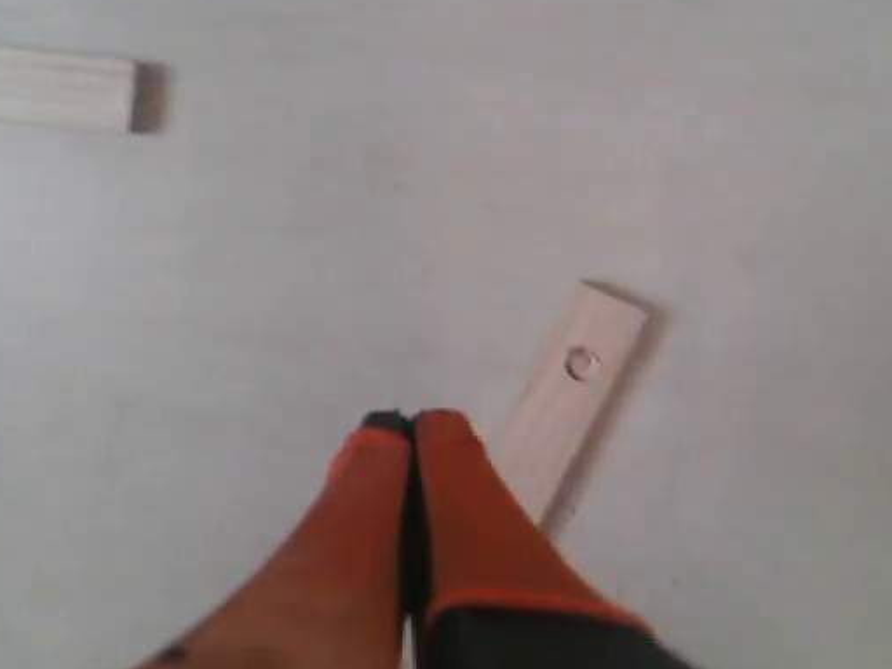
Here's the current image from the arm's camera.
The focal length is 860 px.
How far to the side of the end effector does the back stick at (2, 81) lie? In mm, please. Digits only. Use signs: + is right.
-101
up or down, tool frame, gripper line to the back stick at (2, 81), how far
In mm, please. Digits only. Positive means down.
-36
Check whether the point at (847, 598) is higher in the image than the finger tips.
no
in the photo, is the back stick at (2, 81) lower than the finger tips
no
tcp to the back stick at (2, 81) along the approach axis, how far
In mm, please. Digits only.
113
